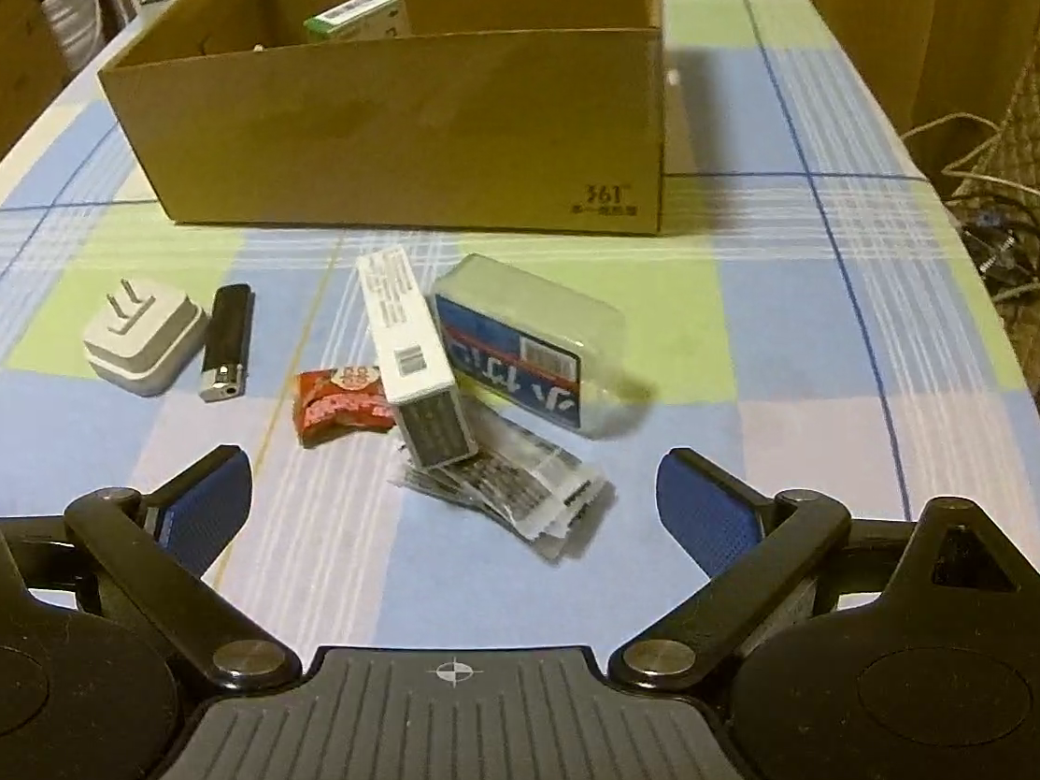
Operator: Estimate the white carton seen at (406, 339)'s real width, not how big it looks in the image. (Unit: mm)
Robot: 26
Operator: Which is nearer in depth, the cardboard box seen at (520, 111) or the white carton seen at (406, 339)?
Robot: white carton
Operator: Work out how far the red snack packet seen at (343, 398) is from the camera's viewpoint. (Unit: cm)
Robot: 32.4
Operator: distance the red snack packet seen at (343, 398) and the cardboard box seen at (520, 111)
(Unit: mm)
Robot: 168
